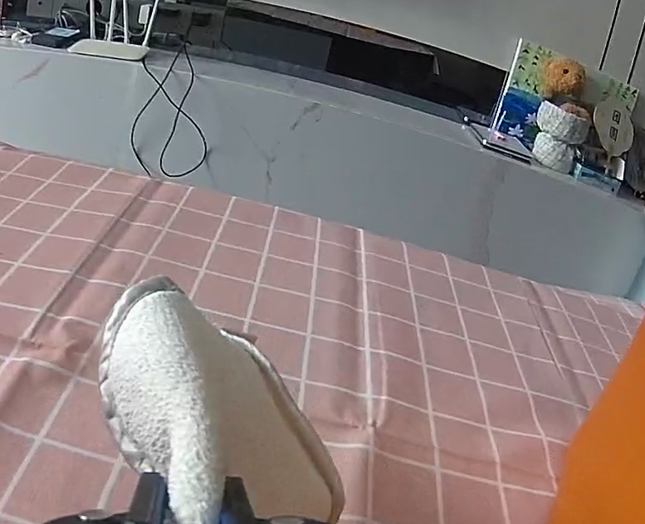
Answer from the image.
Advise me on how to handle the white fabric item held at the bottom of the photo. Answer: Grip it firmly by a thick fold, since it is soft and can bend or slip.
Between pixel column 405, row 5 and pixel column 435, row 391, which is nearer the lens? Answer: It looks like pixel column 435, row 391 is nearer.
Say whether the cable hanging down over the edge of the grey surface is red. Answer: No, it's black.
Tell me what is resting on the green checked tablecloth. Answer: The checked cloth is pink with white lines, not green, and a soft white fabric item is held over it.
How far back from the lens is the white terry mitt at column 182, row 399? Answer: The white terry mitt at column 182, row 399 sits about 14 cm away.
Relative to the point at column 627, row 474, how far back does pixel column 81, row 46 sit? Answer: My estimate is 124 cm.
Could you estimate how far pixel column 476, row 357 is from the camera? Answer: I'd estimate 41 cm.
